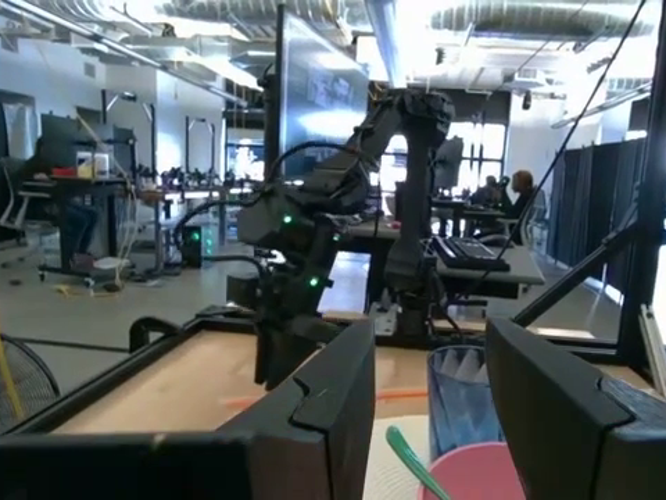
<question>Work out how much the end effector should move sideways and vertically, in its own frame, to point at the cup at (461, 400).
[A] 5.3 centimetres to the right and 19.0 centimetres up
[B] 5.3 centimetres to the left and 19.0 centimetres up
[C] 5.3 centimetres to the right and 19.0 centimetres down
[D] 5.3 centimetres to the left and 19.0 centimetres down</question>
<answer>[C]</answer>
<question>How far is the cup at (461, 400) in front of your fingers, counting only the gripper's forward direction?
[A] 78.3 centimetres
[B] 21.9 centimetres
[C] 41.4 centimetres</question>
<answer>[B]</answer>
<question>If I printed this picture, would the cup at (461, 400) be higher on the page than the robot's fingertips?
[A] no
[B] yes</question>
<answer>[A]</answer>
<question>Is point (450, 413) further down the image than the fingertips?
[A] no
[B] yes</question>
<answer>[B]</answer>
